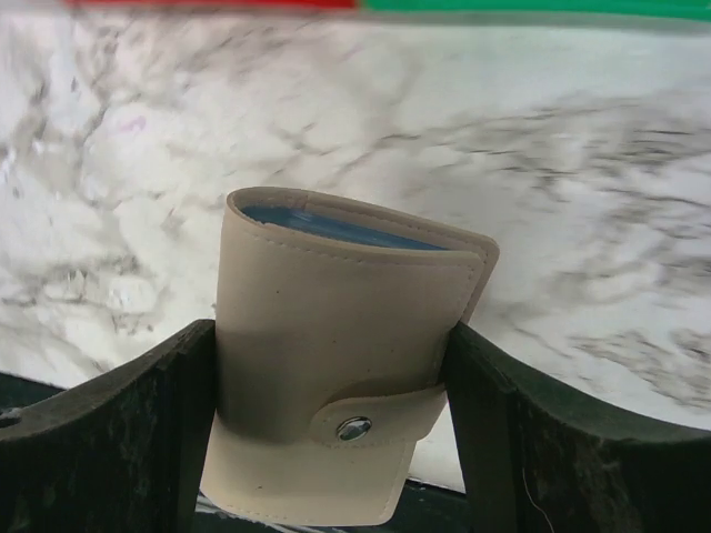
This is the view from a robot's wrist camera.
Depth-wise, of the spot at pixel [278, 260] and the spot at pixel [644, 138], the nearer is the spot at pixel [278, 260].
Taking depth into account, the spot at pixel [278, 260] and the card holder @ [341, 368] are 3.4 centimeters apart.
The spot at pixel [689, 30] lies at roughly 16.5 centimeters from the camera.
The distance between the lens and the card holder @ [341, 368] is 12.5 centimeters.
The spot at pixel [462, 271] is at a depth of 12.3 centimeters.
